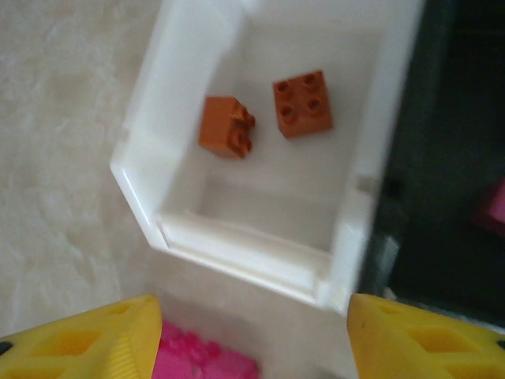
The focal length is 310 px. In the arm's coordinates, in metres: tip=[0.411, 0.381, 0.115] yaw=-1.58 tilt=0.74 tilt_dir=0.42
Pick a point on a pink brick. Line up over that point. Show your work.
Pink brick: at (493, 206)
Spot straight below the gripper: (300, 290)
Error right in the image ≈ 0.087 m
Error up in the image ≈ 0.037 m
Image right, in the arm's axes = (cos(yaw), sin(yaw)) = (cos(-1.58), sin(-1.58)) = (-0.009, -1.000)
Image up, in the arm's axes = (-sin(yaw), cos(yaw)) = (1.000, -0.009)
Move = error right · image right + error up · image up = 0.087 · (-0.009, -1.000) + 0.037 · (1.000, -0.009) = (0.036, -0.087) m
Goal = tip + move = (0.411, 0.381) + (0.036, -0.087) = (0.447, 0.294) m
Length of the move = √(0.036² + (-0.087)²) = 0.094 m
Already lined up (within 0.02 m)? 0.094 ≥ 0.02, so no
